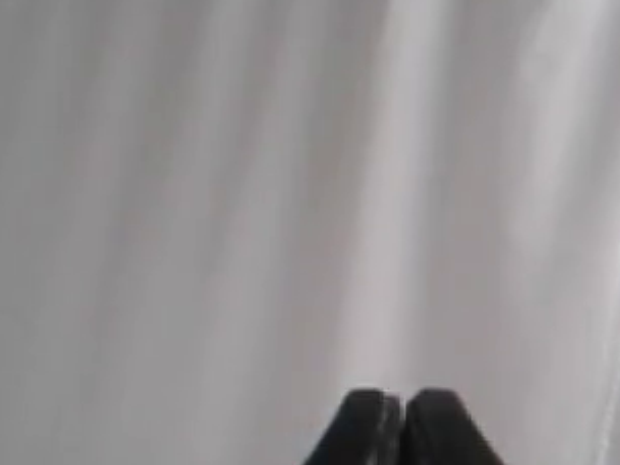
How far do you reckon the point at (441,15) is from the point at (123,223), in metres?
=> 0.397
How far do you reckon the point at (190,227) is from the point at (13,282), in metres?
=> 0.242
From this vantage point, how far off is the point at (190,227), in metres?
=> 1.003
